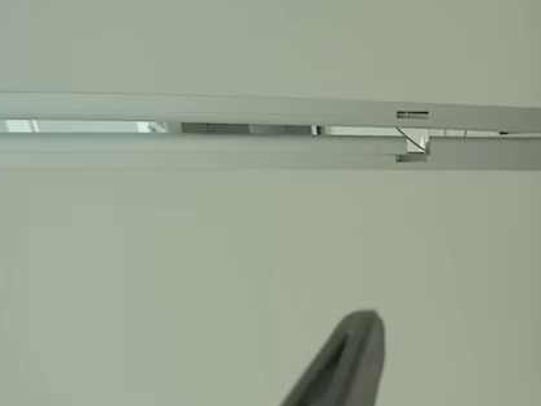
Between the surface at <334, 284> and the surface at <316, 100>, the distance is 9.3 in.
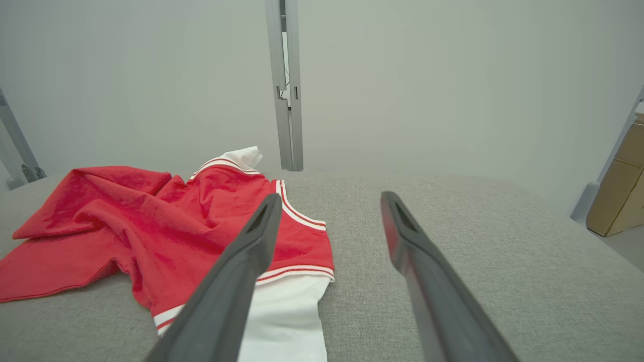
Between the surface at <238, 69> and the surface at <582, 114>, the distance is 39.0 in.
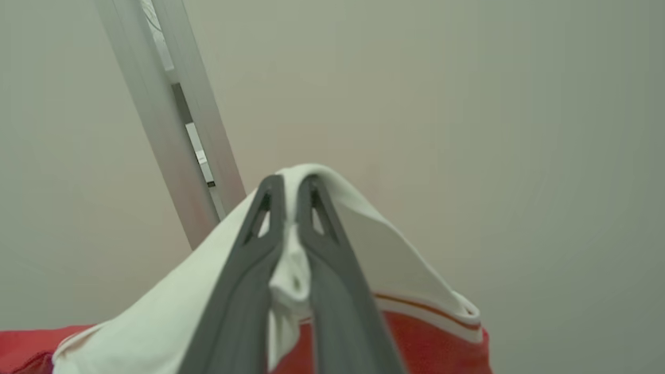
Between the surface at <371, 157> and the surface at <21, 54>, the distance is 15.4 in.
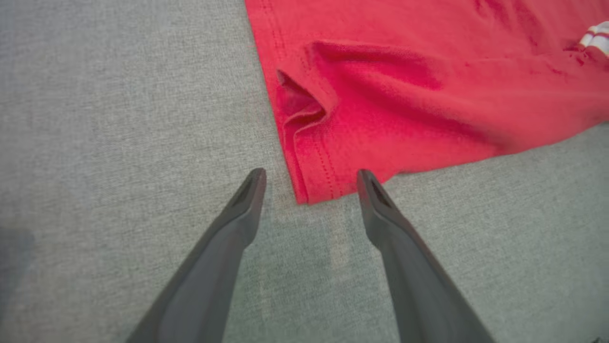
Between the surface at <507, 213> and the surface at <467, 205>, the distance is 1.2 in.
